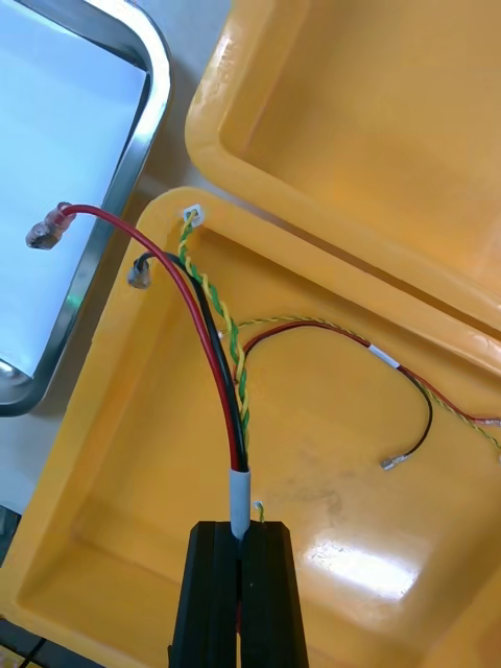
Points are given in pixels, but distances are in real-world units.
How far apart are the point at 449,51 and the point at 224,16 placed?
12.4 centimetres

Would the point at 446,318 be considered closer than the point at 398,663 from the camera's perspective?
Yes

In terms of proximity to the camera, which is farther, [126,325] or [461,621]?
[461,621]

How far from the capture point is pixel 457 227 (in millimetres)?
242

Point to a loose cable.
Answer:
(384, 356)

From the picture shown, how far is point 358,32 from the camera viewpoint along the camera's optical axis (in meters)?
0.222

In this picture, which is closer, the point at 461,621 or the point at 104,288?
the point at 104,288

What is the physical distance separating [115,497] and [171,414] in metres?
0.087

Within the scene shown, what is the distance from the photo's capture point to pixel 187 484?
0.306m

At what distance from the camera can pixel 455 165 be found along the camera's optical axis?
0.234 m

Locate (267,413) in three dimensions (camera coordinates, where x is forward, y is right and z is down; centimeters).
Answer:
(28.5, 1.8, 5.5)

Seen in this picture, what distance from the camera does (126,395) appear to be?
0.287 m

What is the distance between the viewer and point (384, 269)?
190 mm

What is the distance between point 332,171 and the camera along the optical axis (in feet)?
0.790

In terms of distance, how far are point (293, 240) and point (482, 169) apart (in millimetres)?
132

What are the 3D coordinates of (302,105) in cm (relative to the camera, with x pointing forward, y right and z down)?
(23.4, 3.5, -13.0)

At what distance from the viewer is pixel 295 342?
0.885 feet

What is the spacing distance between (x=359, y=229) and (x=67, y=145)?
185 millimetres
